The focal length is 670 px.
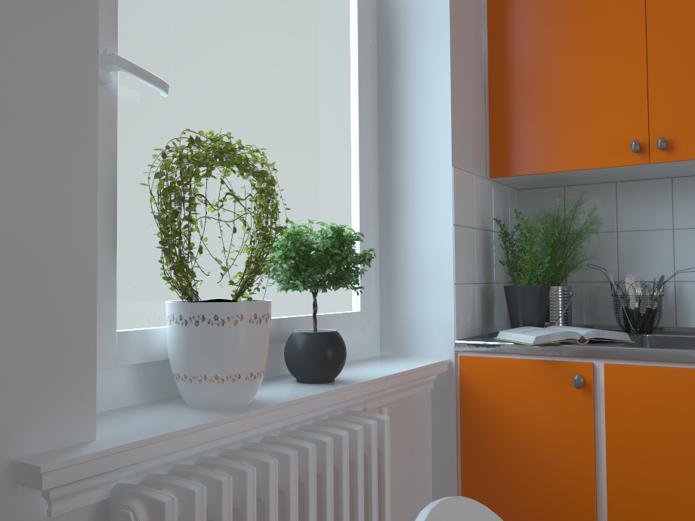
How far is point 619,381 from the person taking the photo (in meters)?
1.86

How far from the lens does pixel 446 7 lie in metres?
2.15

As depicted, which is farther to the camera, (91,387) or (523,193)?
(523,193)

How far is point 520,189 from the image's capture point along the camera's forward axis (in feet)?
8.84

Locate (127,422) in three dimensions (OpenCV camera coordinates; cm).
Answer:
(-39, 29, 118)

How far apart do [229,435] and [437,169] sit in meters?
1.21

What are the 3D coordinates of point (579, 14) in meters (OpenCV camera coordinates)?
(0.77, -0.82, 2.24)

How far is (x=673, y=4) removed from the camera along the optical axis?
82.3 inches

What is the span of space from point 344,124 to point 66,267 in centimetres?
120

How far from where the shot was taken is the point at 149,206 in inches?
54.4

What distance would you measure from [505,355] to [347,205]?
0.66 meters

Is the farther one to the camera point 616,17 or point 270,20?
point 616,17

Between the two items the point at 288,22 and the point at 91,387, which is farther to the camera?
the point at 288,22

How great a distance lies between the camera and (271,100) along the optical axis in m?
1.75

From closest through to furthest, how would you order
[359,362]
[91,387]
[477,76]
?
[91,387] → [359,362] → [477,76]

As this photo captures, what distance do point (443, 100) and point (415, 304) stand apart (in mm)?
665

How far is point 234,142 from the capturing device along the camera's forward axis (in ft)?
5.30

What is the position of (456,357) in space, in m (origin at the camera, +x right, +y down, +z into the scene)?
(0.34, 0.31, 2.12)

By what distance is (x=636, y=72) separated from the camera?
2144mm

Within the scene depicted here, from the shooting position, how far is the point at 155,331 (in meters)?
1.37

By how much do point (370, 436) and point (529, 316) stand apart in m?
0.87

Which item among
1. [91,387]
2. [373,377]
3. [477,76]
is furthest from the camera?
[477,76]

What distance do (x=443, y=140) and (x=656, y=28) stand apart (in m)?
0.75
